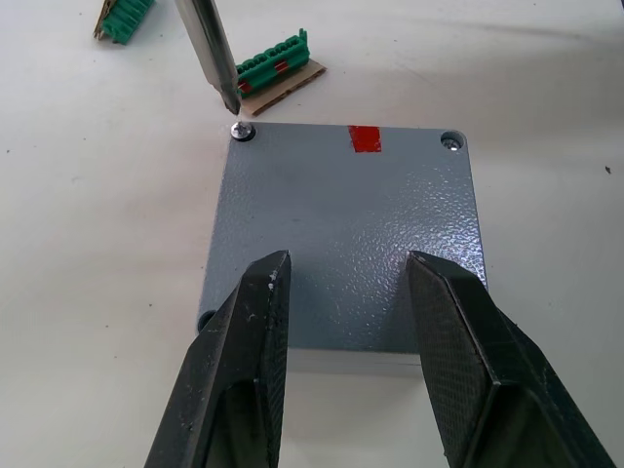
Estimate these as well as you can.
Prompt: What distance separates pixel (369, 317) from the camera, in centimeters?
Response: 9.6 cm

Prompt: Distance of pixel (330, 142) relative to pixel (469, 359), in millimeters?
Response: 79 mm

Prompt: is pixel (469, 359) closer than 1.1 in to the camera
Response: no

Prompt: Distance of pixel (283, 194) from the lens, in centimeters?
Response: 11.3 cm

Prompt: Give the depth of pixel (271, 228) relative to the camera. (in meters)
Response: 0.108 m

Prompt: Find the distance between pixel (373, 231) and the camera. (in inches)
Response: 4.2 in

